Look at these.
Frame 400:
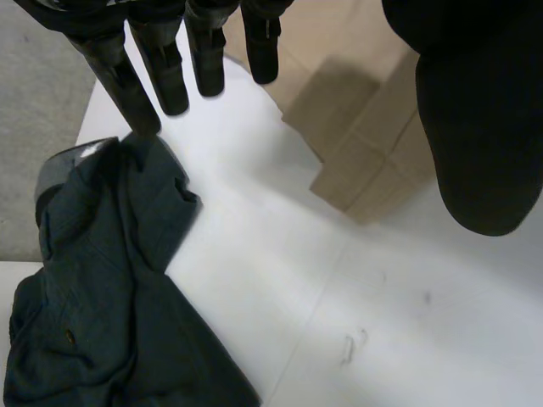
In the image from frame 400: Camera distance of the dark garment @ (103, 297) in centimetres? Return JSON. {"estimate_cm": 30.5}
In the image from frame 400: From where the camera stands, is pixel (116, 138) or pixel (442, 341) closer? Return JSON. {"estimate": "pixel (442, 341)"}
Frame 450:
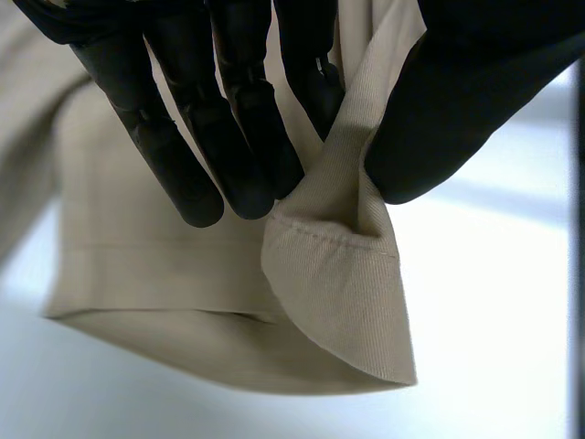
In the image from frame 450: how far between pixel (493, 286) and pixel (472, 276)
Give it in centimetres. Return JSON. {"estimate_cm": 2.0}
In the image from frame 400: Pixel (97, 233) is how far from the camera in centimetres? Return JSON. {"estimate_cm": 31.6}
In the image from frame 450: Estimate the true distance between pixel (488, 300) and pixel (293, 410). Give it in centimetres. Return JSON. {"estimate_cm": 18.4}
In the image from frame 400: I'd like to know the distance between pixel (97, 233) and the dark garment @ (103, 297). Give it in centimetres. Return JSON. {"estimate_cm": 6.0}
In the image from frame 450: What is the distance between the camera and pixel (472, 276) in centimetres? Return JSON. {"estimate_cm": 30.2}
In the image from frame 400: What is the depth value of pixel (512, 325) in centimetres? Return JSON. {"estimate_cm": 15.1}
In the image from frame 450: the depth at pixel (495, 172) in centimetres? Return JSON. {"estimate_cm": 31.4}
